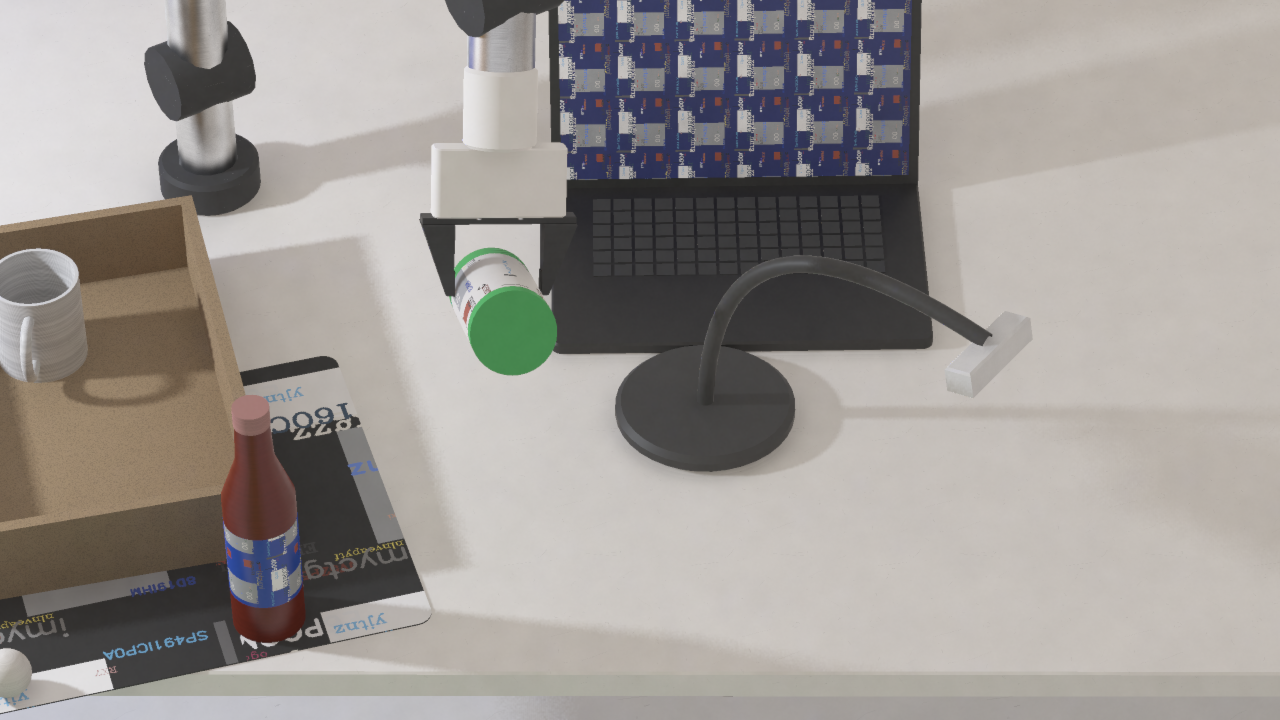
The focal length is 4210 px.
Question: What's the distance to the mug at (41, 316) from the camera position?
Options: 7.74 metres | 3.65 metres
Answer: 3.65 metres

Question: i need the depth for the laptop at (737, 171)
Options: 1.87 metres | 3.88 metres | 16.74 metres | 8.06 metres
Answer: 3.88 metres

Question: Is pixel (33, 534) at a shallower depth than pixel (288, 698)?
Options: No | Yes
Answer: Yes

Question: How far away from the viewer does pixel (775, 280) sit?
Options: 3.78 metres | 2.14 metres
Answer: 3.78 metres

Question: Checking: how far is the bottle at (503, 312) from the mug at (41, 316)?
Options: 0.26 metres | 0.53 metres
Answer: 0.53 metres

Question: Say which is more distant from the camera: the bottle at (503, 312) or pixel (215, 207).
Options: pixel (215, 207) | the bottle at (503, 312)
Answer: pixel (215, 207)

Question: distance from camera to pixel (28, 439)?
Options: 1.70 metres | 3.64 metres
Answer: 3.64 metres

